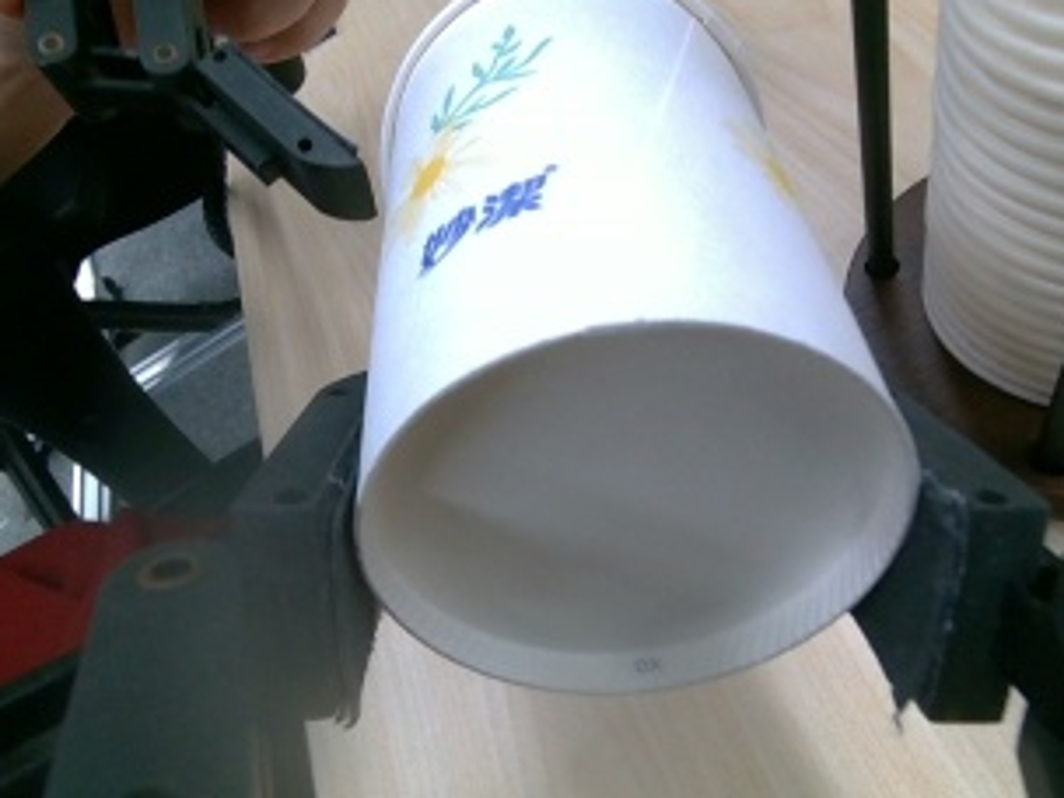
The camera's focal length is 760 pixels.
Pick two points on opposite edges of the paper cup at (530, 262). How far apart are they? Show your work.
True size ≈ 8.2 cm
Endpoints: (428, 33), (713, 672)
Apparent size = sqrt((713 - 428)^2 + (672 - 33)^2) = 700 px
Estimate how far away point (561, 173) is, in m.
0.07
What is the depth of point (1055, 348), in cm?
15.1
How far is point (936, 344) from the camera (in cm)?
18.5
